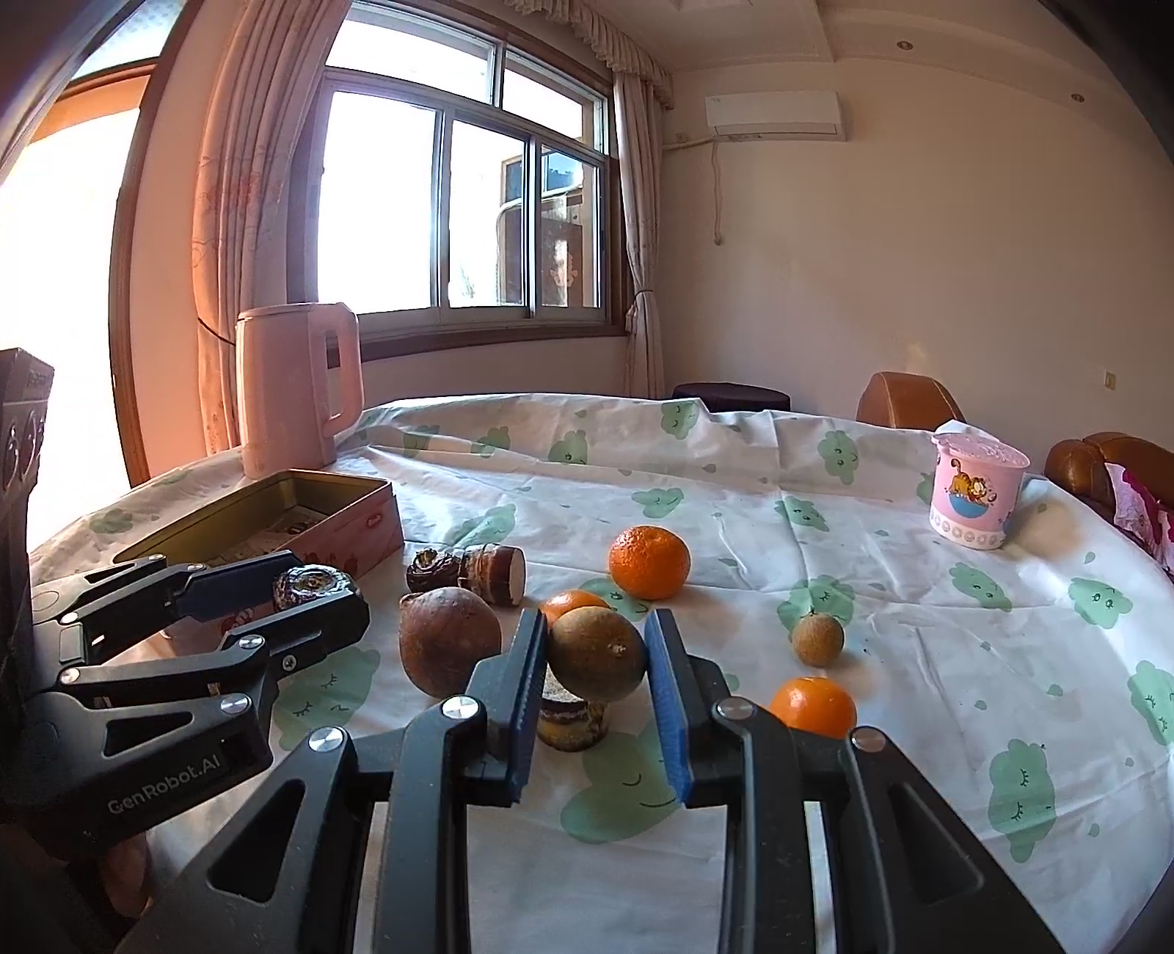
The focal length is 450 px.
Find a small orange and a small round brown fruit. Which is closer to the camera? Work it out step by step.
Small orange: at (646, 558), depth ≈ 24.3 cm
Small round brown fruit: at (596, 654), depth ≈ 10.6 cm
Compare the depths: 10.6 < 24.3
Closer: small round brown fruit
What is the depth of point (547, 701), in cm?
14.8
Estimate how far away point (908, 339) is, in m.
1.81
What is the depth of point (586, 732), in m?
0.15
